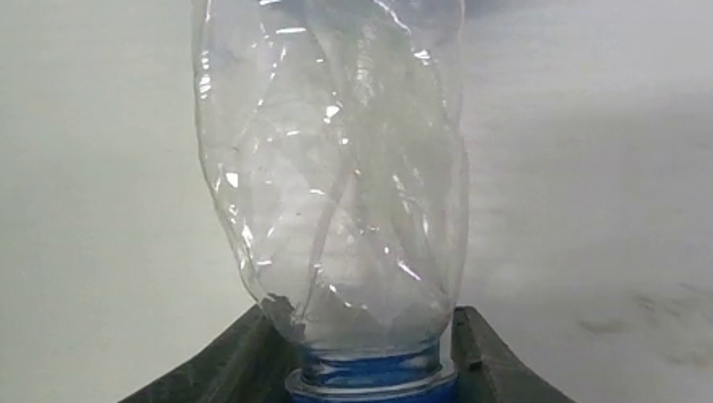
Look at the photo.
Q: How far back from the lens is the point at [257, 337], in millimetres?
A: The point at [257, 337] sits about 117 mm away.
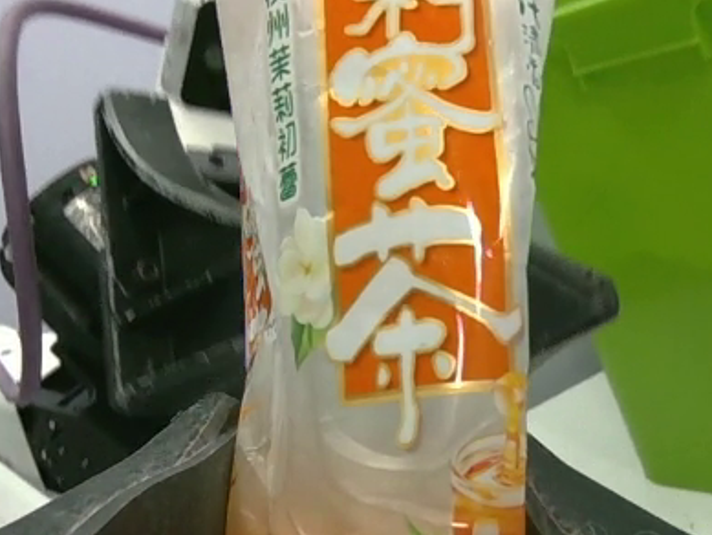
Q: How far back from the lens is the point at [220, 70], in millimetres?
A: The point at [220, 70] sits about 299 mm away.
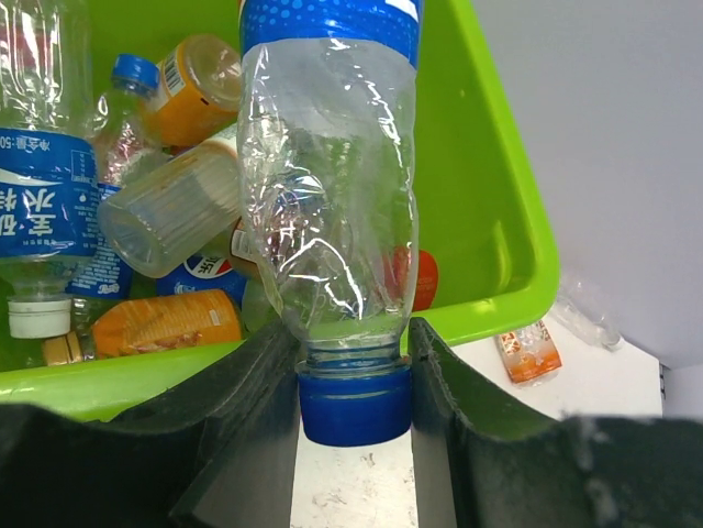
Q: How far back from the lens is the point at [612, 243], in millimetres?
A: The point at [612, 243] sits about 664 mm away.
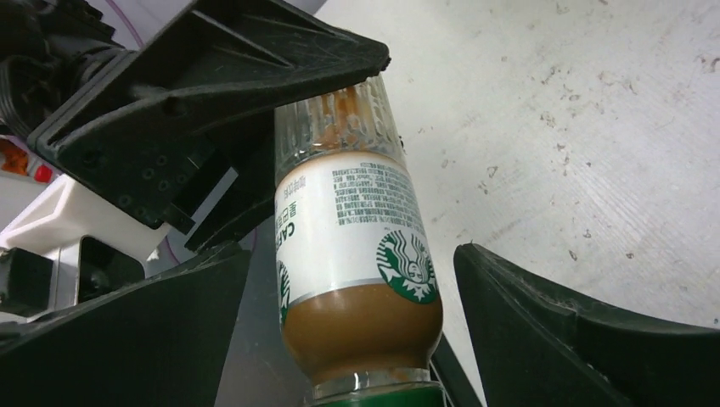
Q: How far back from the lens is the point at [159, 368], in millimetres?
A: The point at [159, 368] sits about 84 mm away.
